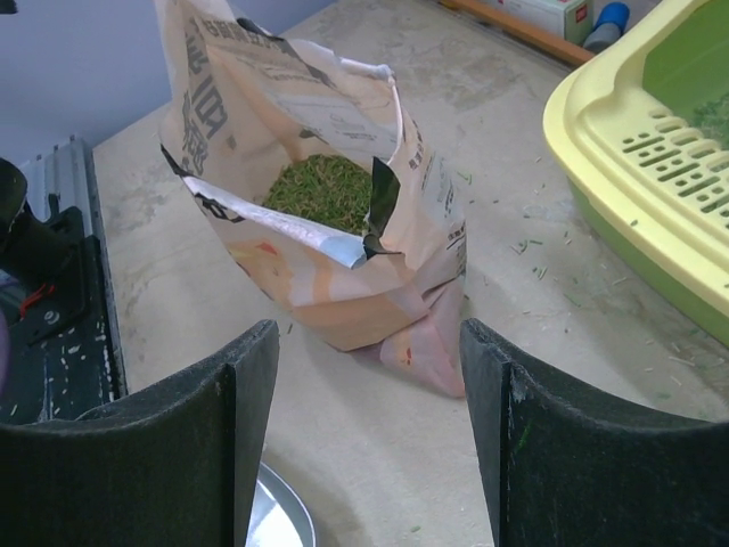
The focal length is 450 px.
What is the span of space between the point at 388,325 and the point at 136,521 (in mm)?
221

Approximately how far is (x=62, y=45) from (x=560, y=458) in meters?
0.777

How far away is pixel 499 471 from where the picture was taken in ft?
0.345

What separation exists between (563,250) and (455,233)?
0.110 meters

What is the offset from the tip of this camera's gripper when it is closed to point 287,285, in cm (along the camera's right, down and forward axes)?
(-5.0, -1.2, 11.9)

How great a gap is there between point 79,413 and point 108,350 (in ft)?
0.198

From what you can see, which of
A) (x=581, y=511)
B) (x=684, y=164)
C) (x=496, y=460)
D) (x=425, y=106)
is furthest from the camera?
(x=425, y=106)

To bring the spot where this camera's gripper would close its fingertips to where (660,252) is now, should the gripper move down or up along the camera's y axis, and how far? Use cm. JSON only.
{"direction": "up", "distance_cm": 2.9}

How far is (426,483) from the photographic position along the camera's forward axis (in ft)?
0.902

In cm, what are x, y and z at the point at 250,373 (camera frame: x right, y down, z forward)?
(-3.1, 2.4, 11.5)

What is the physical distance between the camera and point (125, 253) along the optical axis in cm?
50.0

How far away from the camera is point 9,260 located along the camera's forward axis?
452 mm

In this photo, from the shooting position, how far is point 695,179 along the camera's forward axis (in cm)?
23.0

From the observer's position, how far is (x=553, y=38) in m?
0.423

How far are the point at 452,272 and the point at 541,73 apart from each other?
290 mm

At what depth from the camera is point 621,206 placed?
0.779 feet

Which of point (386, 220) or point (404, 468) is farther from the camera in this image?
point (404, 468)

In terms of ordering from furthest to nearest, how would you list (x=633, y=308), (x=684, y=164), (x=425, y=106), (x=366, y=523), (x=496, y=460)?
(x=425, y=106) → (x=633, y=308) → (x=366, y=523) → (x=684, y=164) → (x=496, y=460)

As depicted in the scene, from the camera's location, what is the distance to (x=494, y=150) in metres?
0.412

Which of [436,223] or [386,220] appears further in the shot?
[436,223]

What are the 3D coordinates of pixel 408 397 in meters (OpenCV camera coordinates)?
(0.025, 0.081, 0.309)

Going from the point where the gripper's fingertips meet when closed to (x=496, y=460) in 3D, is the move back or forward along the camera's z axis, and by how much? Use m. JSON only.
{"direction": "back", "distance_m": 0.041}

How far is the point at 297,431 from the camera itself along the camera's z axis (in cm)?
32.0

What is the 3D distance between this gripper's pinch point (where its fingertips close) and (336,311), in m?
0.125

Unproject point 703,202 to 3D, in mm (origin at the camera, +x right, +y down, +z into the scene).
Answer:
(162, -38, 216)

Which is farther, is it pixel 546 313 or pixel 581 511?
pixel 546 313

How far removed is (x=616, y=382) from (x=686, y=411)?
38 millimetres
